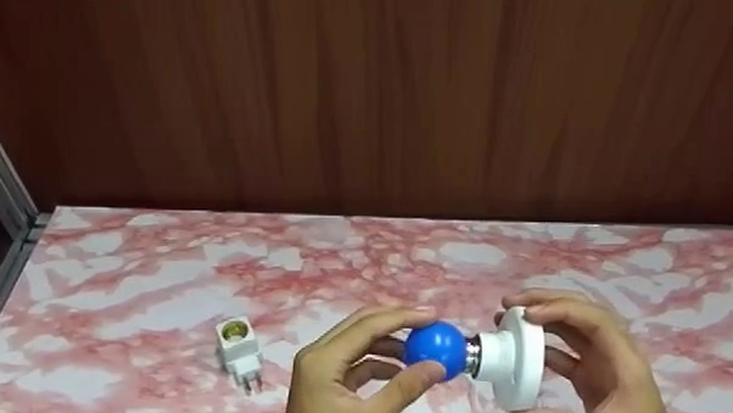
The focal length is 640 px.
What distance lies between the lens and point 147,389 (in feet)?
2.24

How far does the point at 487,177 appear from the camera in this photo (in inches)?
33.56

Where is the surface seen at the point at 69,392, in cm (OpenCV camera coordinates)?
(-32.3, 20.1, 67.9)

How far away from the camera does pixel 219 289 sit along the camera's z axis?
0.79 metres

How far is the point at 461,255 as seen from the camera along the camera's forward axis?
0.83 meters

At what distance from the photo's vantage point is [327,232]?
862mm

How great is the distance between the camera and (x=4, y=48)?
0.76 m

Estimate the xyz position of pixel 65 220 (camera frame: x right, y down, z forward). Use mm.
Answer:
(-407, 21, 880)

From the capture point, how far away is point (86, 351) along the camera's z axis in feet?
2.37

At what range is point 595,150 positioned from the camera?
821 millimetres

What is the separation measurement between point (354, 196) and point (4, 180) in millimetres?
458

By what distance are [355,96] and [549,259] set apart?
0.32m

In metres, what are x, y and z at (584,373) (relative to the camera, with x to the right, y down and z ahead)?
(0.161, 0.122, 0.456)

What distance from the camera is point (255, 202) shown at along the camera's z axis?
889mm
